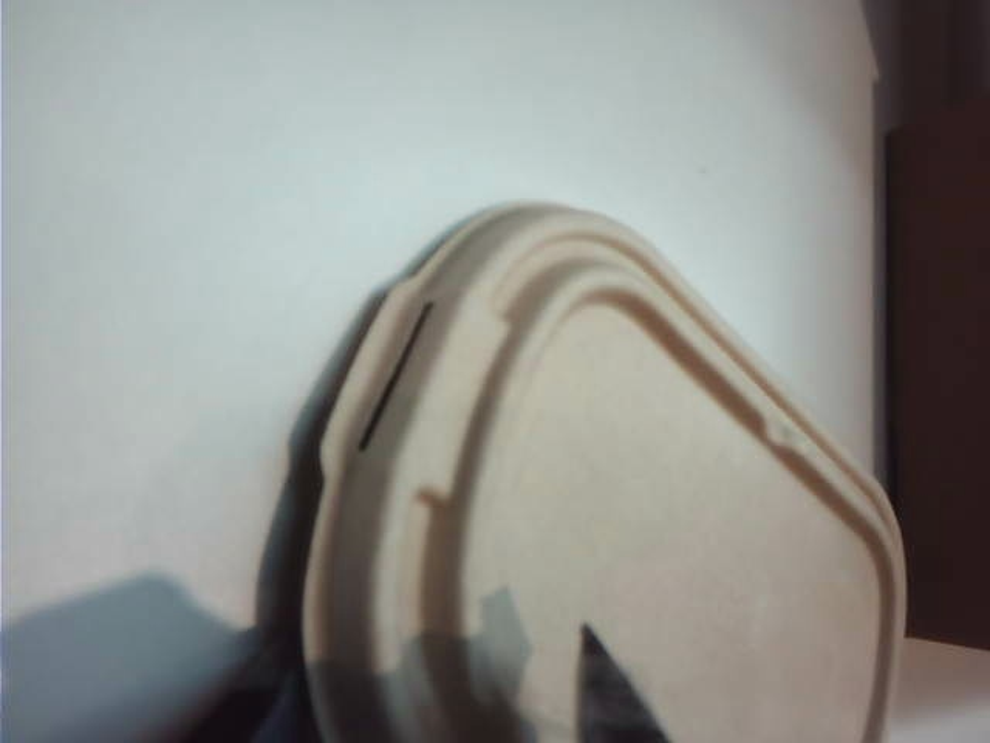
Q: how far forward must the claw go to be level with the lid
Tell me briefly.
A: Around 4.0 centimetres forward.
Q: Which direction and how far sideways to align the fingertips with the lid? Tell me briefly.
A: Approximately 1.8 centimetres to the right.
